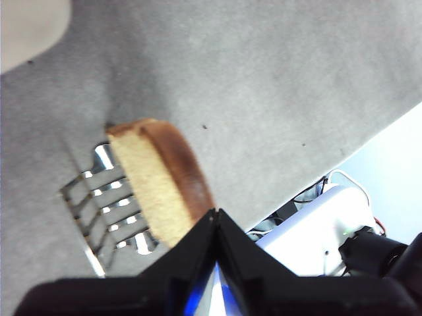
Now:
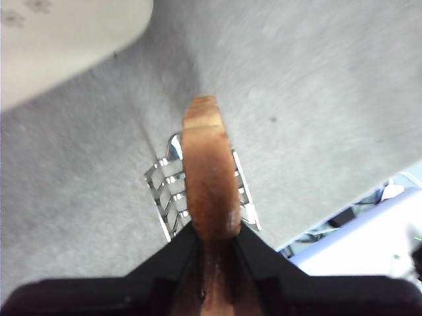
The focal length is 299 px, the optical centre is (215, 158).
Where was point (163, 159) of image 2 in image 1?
[87, 171]
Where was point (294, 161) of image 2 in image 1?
[226, 167]
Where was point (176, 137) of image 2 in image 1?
[102, 147]
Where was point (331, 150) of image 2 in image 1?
[261, 155]
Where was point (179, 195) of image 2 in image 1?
[106, 208]
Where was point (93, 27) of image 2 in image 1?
out of view
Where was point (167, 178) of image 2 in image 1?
[93, 191]
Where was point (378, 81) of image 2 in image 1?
[299, 90]
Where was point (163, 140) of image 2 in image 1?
[88, 150]
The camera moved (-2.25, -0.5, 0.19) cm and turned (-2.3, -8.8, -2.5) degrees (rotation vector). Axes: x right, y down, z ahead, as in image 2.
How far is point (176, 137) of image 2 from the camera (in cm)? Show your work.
In image 1: (102, 147)
Lens distortion: small
Without the rotation = (102, 147) rotated by (2.3, 8.8, 2.5) degrees = (153, 132)
Shift in x = 153 - 176 = -23 px
Pixels from centre = 153 - 215 = -62 px
Depth = (focal length * move right - pixels from centre * move ahead) / shift = (299 * (-2.25) - (-62) * 0.19) / (-23) = (-672.75 - (-11.78)) / (-23) = -660.97 / (-23) = 28.7 cm
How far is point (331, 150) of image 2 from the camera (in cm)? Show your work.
In image 1: (261, 155)
Lens distortion: small
Without the rotation = (261, 155) rotated by (2.3, 8.8, 2.5) degrees = (310, 146)
Shift in x = 310 - 331 = -21 px
Pixels from centre = 310 - 215 = 95 px
Depth = (focal length * move right - pixels from centre * move ahead) / shift = (299 * (-2.25) - 95 * 0.19) / (-21) = (-672.75 - 18.05) / (-21) = -690.8 / (-21) = 32.9 cm
